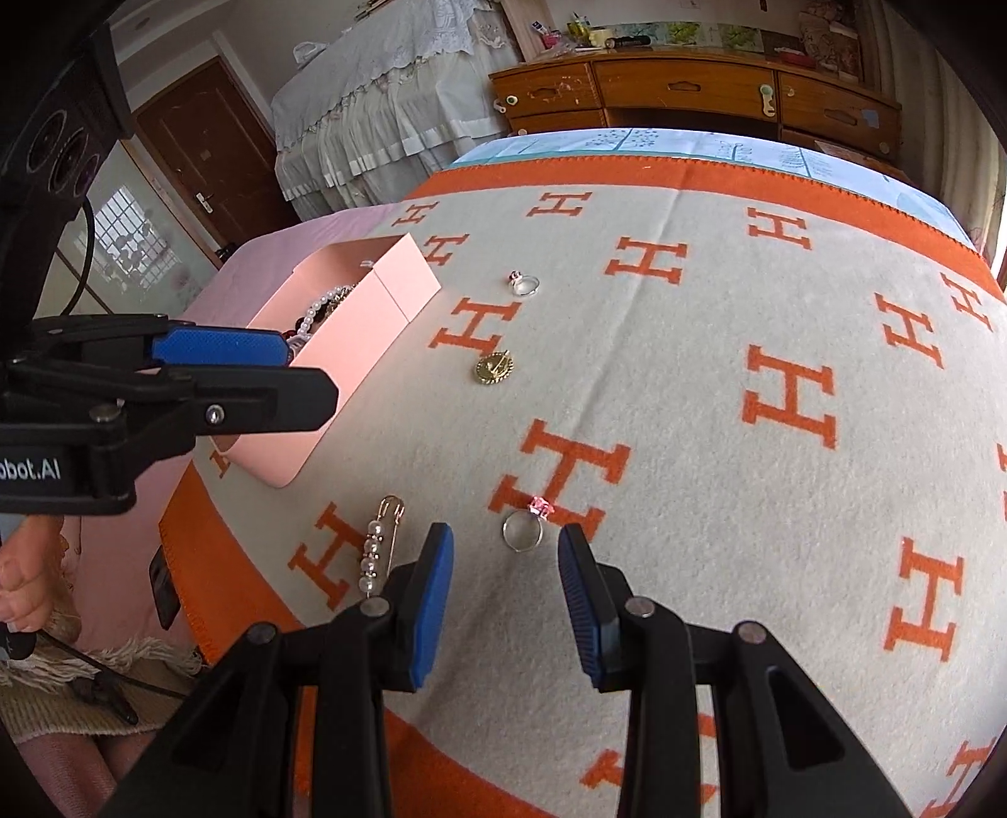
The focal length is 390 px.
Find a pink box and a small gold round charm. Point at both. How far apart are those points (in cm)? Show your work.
Pink box: at (396, 288), depth ≈ 22.4 cm
Small gold round charm: at (495, 367), depth ≈ 19.0 cm
Offset across the image ≈ 8.6 cm
Depth offset = 22.4 - 19.0 = 3.4 cm
Straight-line distance = √(offset across the image² + depth offset²) = √(8.6² + 3.4²) = 9.2 cm
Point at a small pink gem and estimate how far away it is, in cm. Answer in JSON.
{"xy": [540, 506], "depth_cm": 14.6}
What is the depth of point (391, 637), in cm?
7.1
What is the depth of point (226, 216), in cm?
203.8
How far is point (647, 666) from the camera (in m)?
0.059
